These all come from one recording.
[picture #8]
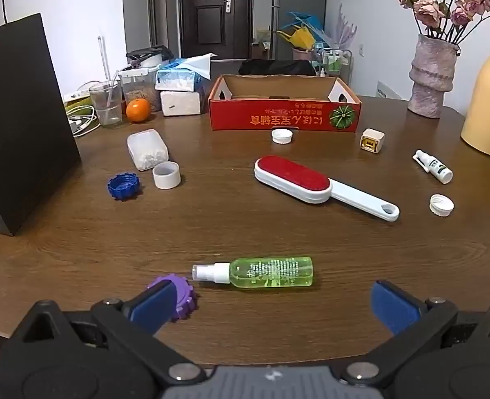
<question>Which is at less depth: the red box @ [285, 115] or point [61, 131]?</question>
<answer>I'd say point [61, 131].</answer>
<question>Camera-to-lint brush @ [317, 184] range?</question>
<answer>The lint brush @ [317, 184] sits about 437 millimetres away.</answer>
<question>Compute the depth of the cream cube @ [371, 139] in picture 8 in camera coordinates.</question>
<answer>It's about 559 millimetres away.</answer>
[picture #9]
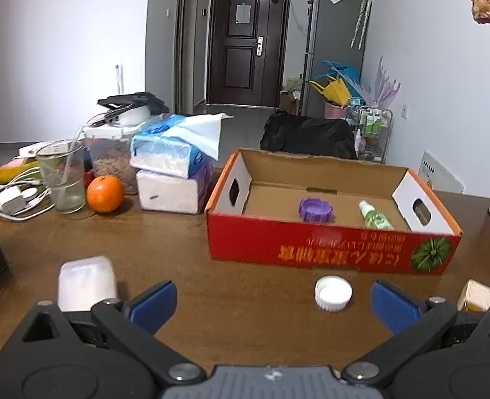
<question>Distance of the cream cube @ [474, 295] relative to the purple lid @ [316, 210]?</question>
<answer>Close to 269 millimetres.</answer>
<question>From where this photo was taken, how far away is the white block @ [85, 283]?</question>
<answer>The white block @ [85, 283] sits about 278 millimetres away.</answer>
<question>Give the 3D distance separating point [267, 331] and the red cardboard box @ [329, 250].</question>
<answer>Around 125 millimetres, point to point.</answer>
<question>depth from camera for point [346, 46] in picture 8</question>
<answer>I'd say 2182 millimetres.</answer>
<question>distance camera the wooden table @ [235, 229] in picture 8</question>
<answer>407 millimetres.</answer>
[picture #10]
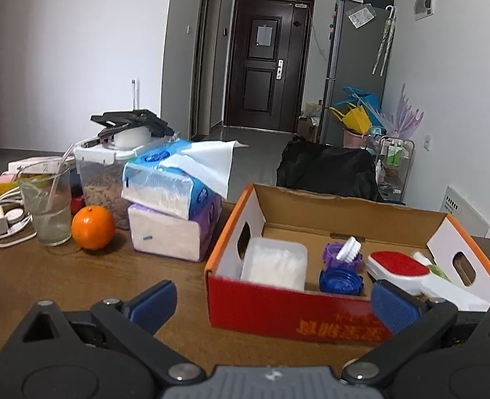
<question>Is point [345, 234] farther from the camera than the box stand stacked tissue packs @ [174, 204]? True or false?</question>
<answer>true</answer>
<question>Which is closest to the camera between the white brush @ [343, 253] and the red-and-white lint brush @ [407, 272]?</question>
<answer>The red-and-white lint brush is in front.</answer>
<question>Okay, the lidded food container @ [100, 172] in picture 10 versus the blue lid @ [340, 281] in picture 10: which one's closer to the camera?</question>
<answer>The blue lid sits closer.</answer>
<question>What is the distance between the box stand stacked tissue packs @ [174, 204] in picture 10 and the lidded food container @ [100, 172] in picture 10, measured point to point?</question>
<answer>Approximately 146 millimetres.</answer>
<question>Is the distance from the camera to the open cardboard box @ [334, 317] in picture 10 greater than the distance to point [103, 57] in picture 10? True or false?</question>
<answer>false</answer>
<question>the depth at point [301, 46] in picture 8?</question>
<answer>I'd estimate 2599 millimetres.</answer>
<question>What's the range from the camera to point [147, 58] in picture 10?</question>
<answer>Its depth is about 2374 millimetres.</answer>
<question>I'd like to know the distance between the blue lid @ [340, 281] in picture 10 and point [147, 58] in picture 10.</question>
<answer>They're about 2621 millimetres apart.</answer>
